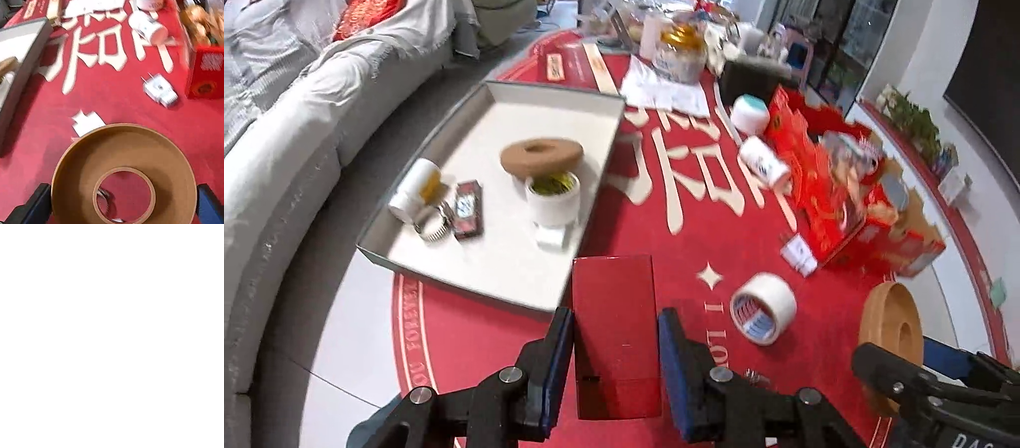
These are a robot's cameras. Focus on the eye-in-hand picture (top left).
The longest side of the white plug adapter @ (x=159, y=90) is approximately 5.0 cm.
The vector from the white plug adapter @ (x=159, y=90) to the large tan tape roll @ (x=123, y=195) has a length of 14.2 cm.
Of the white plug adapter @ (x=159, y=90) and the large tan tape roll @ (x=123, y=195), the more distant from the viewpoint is the white plug adapter.
